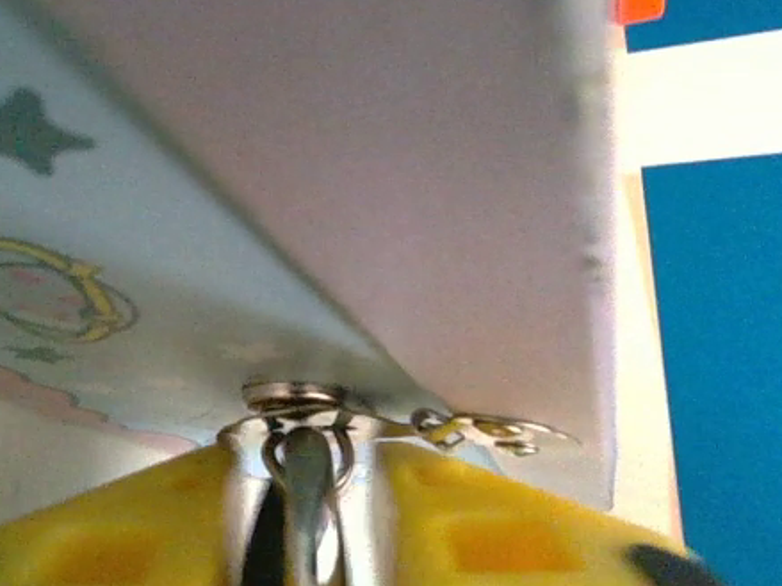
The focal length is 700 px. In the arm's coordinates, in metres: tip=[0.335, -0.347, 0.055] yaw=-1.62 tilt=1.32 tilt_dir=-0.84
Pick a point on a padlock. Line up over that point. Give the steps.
Padlock: pixel (305, 522)
Spot straight below the gripper: (79, 474)
Gap right in the image ≈ -0.024 m, after correcting for the viewing angle (in raw pixels, the point is right of the landing spot)
Gap up in the image ≈ -0.002 m
Image right, in the arm's axes = (cos(yaw), sin(yaw)) = (cos(-1.62), sin(-1.62)) = (-0.049, -0.999)
Image up, in the arm's axes = (-sin(yaw), cos(yaw)) = (0.999, -0.049)
Move = gap right × image right + gap up × image up = -0.024 × (-0.049, -0.999) + (-0.002) × (0.999, -0.049) = (-0.001, 0.024) m
Goal = tip + move = (0.335, -0.347) + (-0.001, 0.024) = (0.334, -0.323) m
Length of the move = √((-0.001)² + 0.024²) = 0.024 m
Lined up before the move (within 0.02 m)? 0.024 ≥ 0.02, so no
